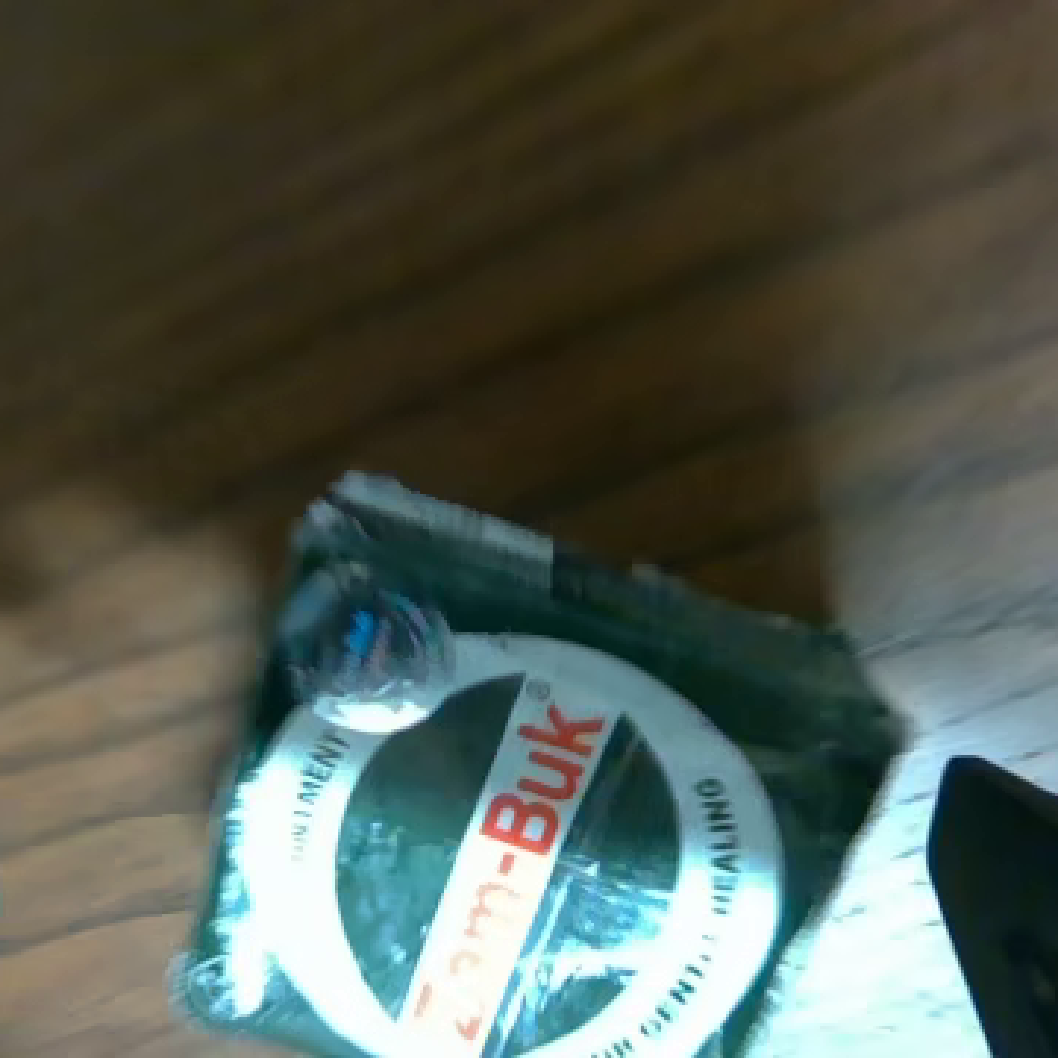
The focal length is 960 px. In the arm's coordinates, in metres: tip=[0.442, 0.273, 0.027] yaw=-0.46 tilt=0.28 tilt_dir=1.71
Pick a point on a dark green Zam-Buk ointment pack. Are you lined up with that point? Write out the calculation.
Dark green Zam-Buk ointment pack: at (565, 762)
Going straight down, the gripper lands at: (437, 862)
Gap right in the picture ≈ 0.013 m
Gap up in the picture ≈ 0.012 m
Picture right, in the arm's axes = (cos(yaw), sin(yaw)) = (cos(-0.46), sin(-0.46)) = (0.896, -0.444)
Picture up, in the arm's axes = (-sin(yaw), cos(yaw)) = (0.444, 0.896)
Move = gap right * picture right + gap up * picture up = 0.013 * (0.896, -0.444) + 0.012 * (0.444, 0.896) = (0.017, 0.005) m
New position = tip + move = (0.442, 0.273) + (0.017, 0.005) = (0.459, 0.278) m
Length of the move = sqrt(0.017^2 + 0.005^2) = 0.018 m
Lined up (within 0.02 m)? 0.018 < 0.02, so yes
